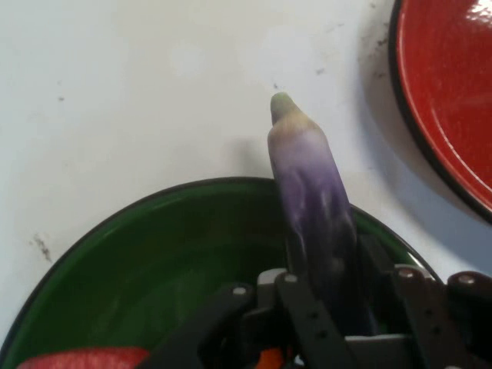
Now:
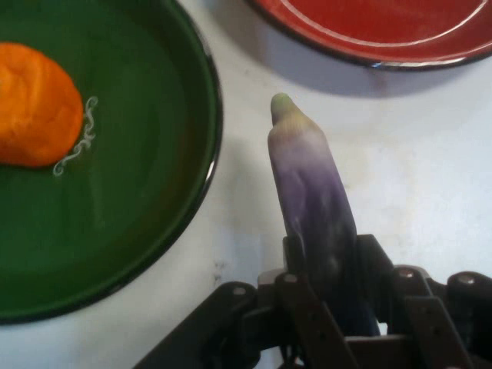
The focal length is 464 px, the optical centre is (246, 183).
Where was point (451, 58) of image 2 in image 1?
out of view
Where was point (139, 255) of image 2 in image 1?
out of view
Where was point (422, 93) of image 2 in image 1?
out of view
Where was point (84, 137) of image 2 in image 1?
out of view
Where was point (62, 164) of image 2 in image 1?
out of view
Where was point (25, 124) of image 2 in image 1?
out of view
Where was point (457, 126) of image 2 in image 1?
out of view
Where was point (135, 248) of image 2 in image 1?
out of view
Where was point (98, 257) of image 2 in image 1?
out of view
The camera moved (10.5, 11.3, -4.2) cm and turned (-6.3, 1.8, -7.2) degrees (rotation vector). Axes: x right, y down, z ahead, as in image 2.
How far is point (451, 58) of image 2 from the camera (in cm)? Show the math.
Match in image 1: out of view, so can't triangulate
Estimated depth ~ 27.3 cm
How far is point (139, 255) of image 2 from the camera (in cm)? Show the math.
Match in image 1: out of view, so can't triangulate
Estimated depth ~ 25.1 cm
